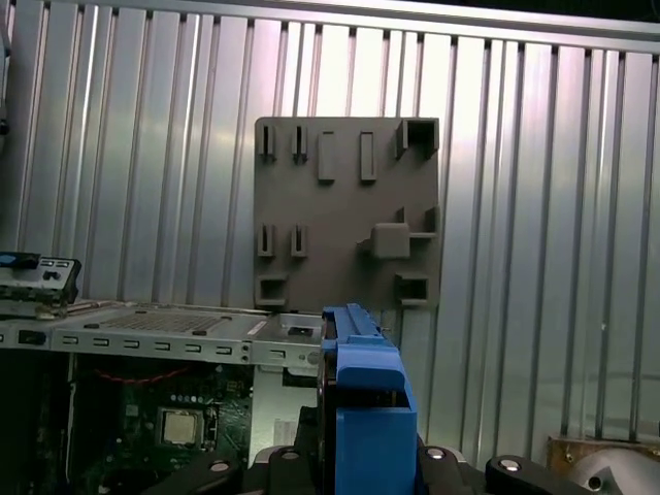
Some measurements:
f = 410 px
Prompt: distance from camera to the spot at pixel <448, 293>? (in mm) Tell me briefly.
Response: Around 465 mm.

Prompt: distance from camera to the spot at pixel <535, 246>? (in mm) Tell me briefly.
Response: Around 468 mm.

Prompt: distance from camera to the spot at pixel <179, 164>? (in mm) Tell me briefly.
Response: Around 464 mm.

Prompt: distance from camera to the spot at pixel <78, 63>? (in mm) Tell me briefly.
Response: Around 466 mm.

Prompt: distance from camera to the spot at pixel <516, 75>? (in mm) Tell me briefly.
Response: Around 474 mm.

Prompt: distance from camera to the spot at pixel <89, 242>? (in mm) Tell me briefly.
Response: Around 460 mm.

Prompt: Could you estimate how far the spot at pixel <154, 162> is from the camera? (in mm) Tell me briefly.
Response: 464 mm or so.

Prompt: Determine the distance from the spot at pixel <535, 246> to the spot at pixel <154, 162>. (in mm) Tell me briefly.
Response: Looks like 448 mm.

